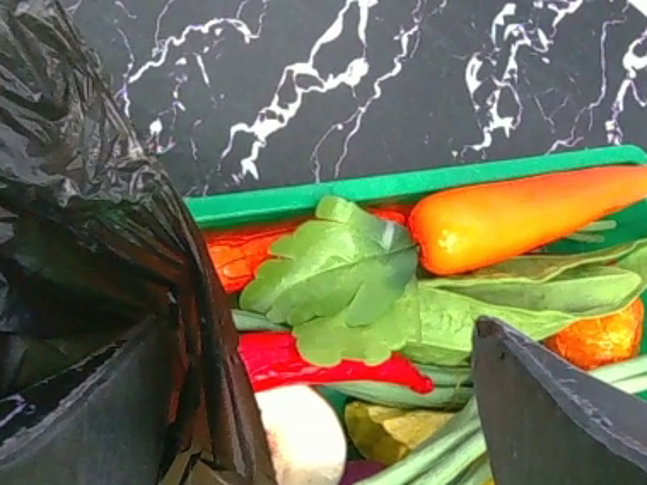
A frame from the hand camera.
Question: To get to the basket located at (531, 168) in this view, which way must the leaf slide, left or right?
Answer: right

Question: Is the carrot on the right-hand or left-hand side of the leaf in this picture?
Answer: right

Question: On screen, is the leaf positioned down or up compared with the basket located at (531, 168)?
Answer: down

Question: After the gripper moves 50 cm in its pointing direction, are the fingertips short of the point level with the basket located at (531, 168)?
Answer: Nope.

Question: Can you tell me whether moving the gripper 20 cm forward would bring its fingertips beyond the leaf?
Answer: Yep.

